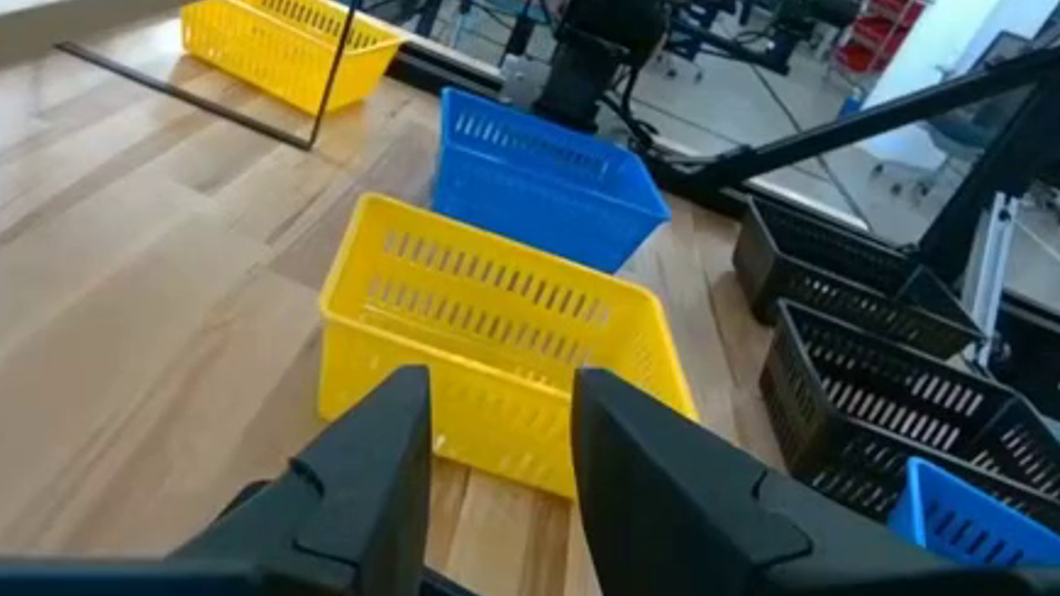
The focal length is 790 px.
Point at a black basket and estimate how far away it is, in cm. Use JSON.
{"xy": [961, 423], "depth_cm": 48.7}
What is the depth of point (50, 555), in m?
0.237
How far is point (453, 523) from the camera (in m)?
0.304
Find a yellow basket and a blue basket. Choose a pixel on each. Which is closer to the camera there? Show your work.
Yellow basket: at (455, 301), depth ≈ 40.1 cm
Blue basket: at (538, 184), depth ≈ 48.8 cm
Comparison: 40.1 < 48.8
Closer: yellow basket
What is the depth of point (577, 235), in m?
0.498
